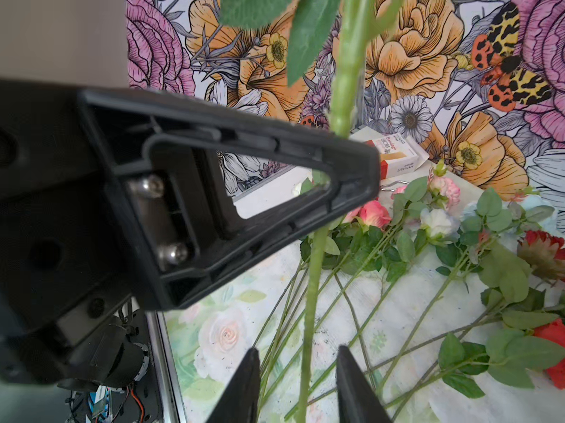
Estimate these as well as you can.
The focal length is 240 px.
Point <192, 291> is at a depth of 8.6 centimeters.
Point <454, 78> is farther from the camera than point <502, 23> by 9.6 centimeters.
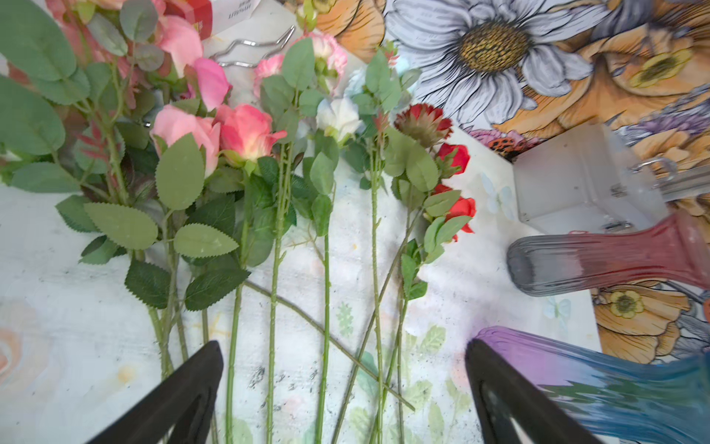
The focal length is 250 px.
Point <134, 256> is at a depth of 20.1 centimeters.
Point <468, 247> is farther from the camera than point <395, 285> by 9.7 centimeters.
